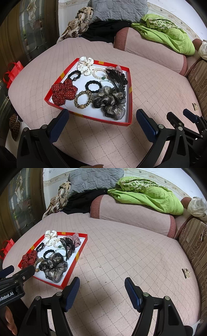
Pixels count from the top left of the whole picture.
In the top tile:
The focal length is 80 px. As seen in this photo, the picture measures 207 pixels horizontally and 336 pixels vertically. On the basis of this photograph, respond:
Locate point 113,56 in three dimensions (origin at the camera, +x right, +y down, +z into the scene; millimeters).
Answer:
(67, -190, 481)

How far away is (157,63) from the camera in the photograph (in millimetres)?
566

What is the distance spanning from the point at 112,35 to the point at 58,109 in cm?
70.3

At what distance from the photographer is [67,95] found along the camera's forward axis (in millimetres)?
223

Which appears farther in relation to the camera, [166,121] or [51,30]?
[51,30]

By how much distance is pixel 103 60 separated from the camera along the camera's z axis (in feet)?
1.43

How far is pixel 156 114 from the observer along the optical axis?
235 mm

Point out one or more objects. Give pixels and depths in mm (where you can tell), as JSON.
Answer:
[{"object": "pearl bracelet", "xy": [98, 73]}, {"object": "red bag", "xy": [11, 72]}, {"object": "red tray", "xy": [130, 90], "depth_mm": 267}, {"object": "white scrunchie", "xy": [85, 65], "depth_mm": 328}, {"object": "grey-black gauze scrunchie", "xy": [110, 102], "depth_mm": 204}, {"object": "black hair tie", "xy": [92, 86]}]

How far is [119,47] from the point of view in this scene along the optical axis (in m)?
0.61

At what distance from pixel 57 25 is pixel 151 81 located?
4.181 ft

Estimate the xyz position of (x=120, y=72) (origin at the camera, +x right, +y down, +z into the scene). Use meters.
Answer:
(0.071, -0.054, 0.307)

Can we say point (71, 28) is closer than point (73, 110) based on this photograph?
No

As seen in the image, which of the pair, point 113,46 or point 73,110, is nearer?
point 73,110

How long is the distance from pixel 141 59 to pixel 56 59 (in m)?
0.60

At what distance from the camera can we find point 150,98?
284 mm

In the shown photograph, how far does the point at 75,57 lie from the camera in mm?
428

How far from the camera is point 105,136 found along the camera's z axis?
0.595 feet

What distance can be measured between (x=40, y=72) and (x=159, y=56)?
2.847 feet
